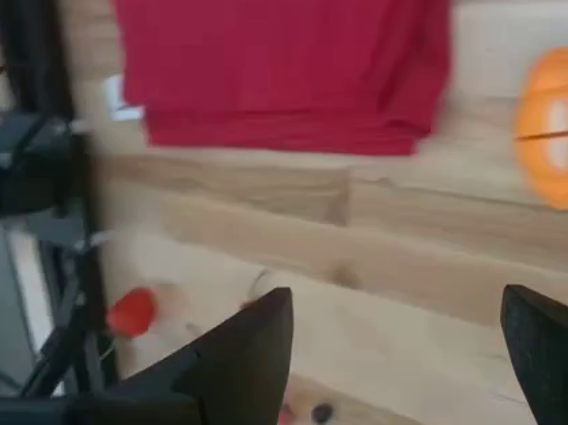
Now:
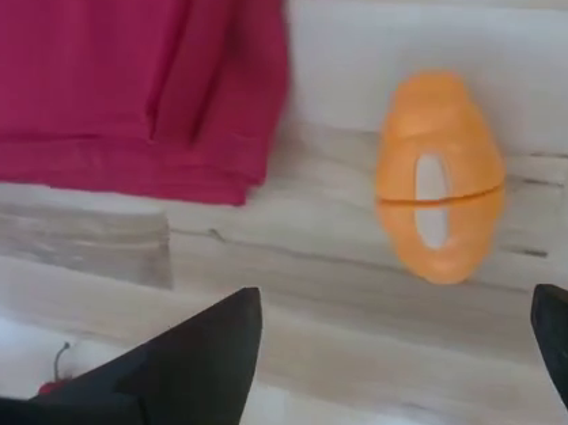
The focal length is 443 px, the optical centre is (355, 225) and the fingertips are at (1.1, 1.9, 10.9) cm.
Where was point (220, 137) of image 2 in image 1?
[402, 104]
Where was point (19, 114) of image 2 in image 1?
[261, 96]
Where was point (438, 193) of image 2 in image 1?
[565, 128]
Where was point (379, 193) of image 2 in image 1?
[517, 135]
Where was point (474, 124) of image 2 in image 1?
out of view
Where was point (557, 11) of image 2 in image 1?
out of view
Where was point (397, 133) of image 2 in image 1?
[534, 88]
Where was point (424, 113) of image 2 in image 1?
[555, 73]
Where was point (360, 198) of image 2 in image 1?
[500, 148]
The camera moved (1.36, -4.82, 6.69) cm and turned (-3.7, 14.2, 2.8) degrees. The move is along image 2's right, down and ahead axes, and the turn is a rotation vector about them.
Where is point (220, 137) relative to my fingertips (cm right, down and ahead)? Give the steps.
Same point in image 1: (402, 104)
Lens distortion: small
With the camera's turn undone = (402, 104) rotated by (3.7, -14.2, -2.8) degrees = (285, 72)
Disparity in x = 285 - 220 = 65 px
Pixels from centre = 285 - 355 = -70 px
Depth = (focal length × move right - pixels from centre × move ahead) / disparity = (443 × 1.36 - (-70) × 6.69) / 65 = (602.48 - (-468.3)) / 65 = 1070.78 / 65 = 16.5 cm
Right of the camera = (x - centre x) × depth / focal length = (220 - 355) × 16.5 / 443 = -5.0 cm
Down from the camera = (y - centre y) × depth / focal length = (137 - 225) × 16.5 / 443 = -3.3 cm
From the fingertips = (right, down, depth) - fingertips = (-5.0, -3.3, 16.5) - (1.1, 1.9, 10.9) = (-6.1, -5.2, 5.6) cm
Between the fingers? no
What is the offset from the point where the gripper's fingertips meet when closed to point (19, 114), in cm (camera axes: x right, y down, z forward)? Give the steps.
Same point in image 1: (261, 96)
Lens distortion: small
With the camera's turn undone = (261, 96) rotated by (3.7, -14.2, -2.8) degrees = (126, 59)
Disparity in x = 126 - 19 = 107 px
Pixels from centre = 126 - 355 = -229 px
Depth = (focal length × move right - pixels from centre × move ahead) / disparity = (443 × 1.36 - (-229) × 6.69) / 107 = (602.48 - (-1532.01)) / 107 = 2134.49 / 107 = 19.9 cm
Right of the camera ≈ -15.3 cm
Down from the camera ≈ -5.1 cm
From the fingertips = (right, down, depth) - fingertips = (-15.3, -5.1, 19.9) - (1.1, 1.9, 10.9) = (-16.4, -7.0, 9.0) cm
Between the fingers? no
